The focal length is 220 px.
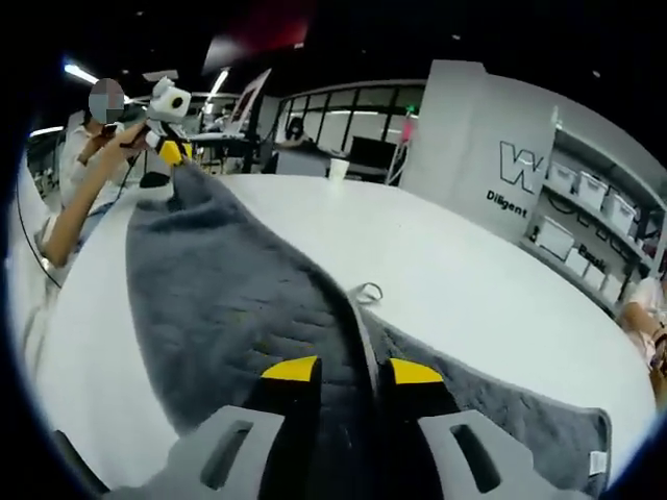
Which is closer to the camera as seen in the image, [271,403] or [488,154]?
[271,403]

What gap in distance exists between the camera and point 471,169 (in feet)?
7.11

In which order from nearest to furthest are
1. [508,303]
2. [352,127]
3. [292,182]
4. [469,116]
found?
1. [508,303]
2. [292,182]
3. [469,116]
4. [352,127]

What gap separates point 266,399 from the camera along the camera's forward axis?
6.5 cm

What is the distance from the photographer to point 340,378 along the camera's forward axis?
0.401ft

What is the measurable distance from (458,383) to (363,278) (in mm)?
149

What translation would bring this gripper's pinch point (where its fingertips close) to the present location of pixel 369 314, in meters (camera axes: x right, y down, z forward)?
(0.009, -0.008, 0.063)

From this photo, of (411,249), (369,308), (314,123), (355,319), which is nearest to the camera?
(355,319)

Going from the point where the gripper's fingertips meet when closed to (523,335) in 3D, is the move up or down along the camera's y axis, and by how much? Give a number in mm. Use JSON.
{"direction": "down", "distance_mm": 41}

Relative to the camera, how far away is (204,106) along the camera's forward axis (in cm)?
384.7

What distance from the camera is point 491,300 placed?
0.27 m

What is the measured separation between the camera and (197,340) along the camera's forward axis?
113 millimetres

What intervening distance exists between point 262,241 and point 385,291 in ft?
0.47

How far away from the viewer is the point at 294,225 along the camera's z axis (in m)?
0.34

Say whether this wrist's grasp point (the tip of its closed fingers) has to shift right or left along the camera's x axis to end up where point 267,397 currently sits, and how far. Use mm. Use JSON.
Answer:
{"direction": "left", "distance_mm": 41}

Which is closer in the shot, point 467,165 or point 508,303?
point 508,303

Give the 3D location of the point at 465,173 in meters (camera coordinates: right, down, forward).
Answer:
(1.420, -1.044, 2.234)

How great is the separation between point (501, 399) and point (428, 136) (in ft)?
9.51

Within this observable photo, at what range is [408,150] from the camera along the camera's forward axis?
253.7cm

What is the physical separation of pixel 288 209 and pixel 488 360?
383 mm

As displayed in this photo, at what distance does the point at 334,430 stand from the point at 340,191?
0.64 meters

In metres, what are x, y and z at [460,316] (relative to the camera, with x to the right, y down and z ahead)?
(0.126, 0.062, 0.219)

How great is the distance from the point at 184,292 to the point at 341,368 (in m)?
0.14

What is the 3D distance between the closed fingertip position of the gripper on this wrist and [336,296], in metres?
0.06

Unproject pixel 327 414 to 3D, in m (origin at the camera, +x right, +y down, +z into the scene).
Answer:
(-0.010, 0.082, 0.097)

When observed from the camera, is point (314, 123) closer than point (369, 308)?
No

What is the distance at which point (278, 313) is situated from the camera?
0.16 metres
